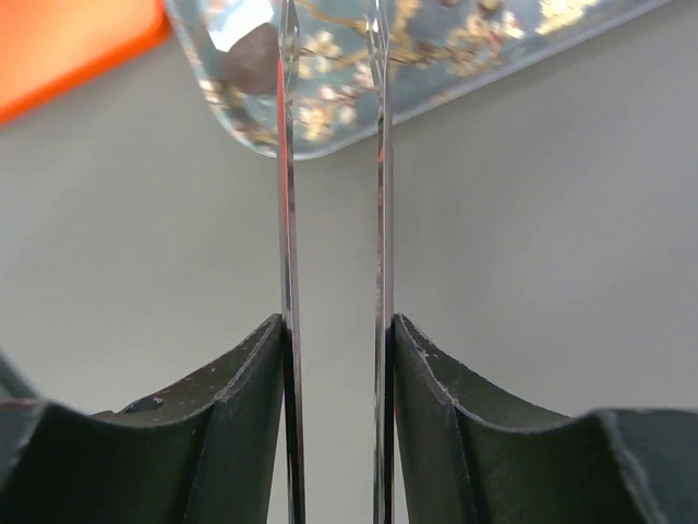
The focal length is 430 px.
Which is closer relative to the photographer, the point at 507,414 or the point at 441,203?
the point at 507,414

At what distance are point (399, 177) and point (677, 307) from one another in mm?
167

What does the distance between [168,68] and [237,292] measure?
0.418 feet

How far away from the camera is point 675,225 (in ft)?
0.725

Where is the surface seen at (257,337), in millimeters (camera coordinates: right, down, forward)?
(-25, 20, 117)

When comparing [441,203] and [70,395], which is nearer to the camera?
[441,203]

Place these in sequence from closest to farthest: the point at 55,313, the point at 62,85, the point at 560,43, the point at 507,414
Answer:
the point at 507,414
the point at 560,43
the point at 62,85
the point at 55,313

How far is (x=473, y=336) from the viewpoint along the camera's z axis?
24.2 centimetres

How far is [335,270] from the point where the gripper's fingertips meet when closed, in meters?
0.094

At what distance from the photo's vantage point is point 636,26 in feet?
0.670

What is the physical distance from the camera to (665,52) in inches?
8.12

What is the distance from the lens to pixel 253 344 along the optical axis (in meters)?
0.111

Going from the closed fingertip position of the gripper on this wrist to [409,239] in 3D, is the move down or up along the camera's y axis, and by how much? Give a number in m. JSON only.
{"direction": "up", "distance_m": 0.034}

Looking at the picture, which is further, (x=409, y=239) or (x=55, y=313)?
(x=55, y=313)

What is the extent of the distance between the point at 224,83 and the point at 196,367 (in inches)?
6.47

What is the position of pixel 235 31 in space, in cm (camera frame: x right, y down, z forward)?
(-5.9, -12.1, 21.9)

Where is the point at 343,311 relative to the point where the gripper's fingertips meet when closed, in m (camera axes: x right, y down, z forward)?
(0.000, 0.006, 0.096)

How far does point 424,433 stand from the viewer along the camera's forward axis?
0.279 ft

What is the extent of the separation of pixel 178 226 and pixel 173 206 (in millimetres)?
11

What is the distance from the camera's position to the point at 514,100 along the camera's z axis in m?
0.216

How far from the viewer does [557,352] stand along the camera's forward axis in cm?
23.9

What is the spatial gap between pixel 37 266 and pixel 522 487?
0.977 ft

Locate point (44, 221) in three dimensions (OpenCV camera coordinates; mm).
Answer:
(-182, -27, 252)

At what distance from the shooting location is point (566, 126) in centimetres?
21.7

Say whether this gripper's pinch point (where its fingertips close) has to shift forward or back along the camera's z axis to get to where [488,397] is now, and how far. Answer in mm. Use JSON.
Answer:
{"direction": "back", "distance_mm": 69}

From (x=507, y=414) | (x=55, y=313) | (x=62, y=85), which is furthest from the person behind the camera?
(x=55, y=313)

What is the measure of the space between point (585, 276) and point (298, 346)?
0.164 m
